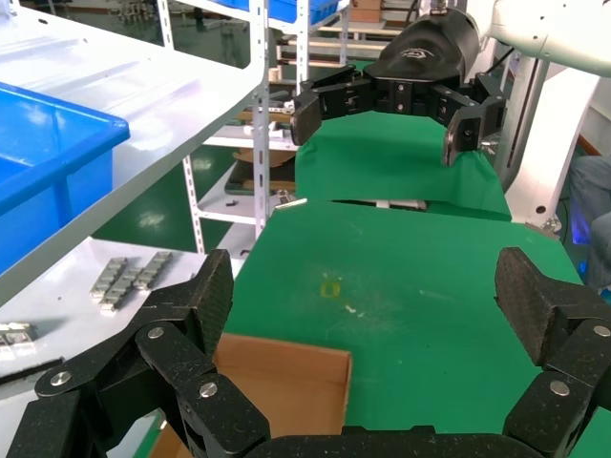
I'd like the distance from the camera to the surface at (49, 247).

31.8 cm

How far is the surface at (242, 161) from where the picture was taken?

218.6 cm

From where this photo was taken, how far away is the green floor at (167, 204)?

243.4 cm

How far off is the surface at (460, 421) from whoever took this picture?

49.2 cm

Depth reading at the surface at (182, 77)?

67.9 cm

